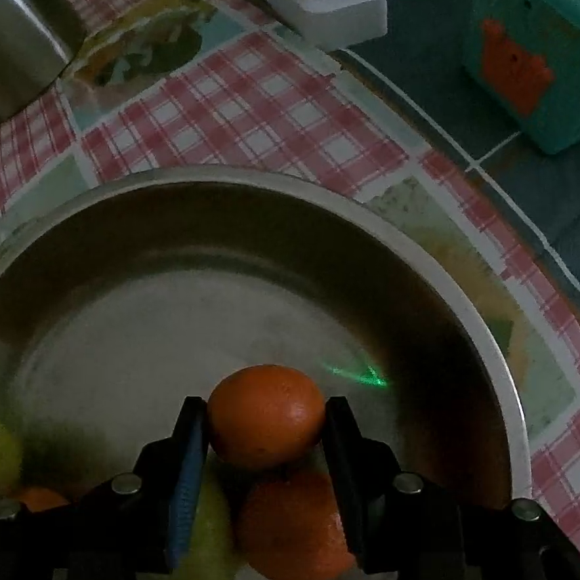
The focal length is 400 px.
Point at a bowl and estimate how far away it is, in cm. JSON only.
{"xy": [394, 235], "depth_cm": 11.6}
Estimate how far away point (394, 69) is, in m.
0.17
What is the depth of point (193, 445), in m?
0.10
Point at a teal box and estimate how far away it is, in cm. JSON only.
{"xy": [558, 50], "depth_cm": 9.8}
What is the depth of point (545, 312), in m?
0.13
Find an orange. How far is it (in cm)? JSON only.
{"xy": [266, 414], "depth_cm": 10.6}
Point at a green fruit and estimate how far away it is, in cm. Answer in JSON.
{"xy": [208, 542], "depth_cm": 10.3}
